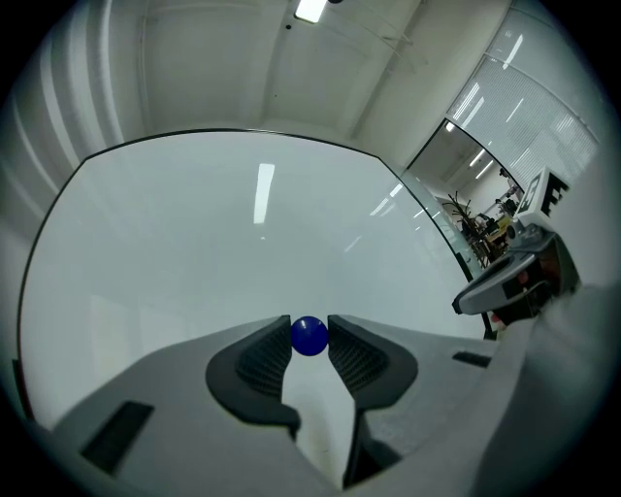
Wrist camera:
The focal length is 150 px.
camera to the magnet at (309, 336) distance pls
About 8.6 centimeters.
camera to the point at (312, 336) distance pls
About 8.6 centimeters.
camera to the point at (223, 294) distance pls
About 14.7 centimeters.
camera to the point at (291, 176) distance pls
About 30.0 centimeters.
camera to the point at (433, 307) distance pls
About 23.7 centimeters.
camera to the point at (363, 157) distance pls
About 54.8 centimeters.
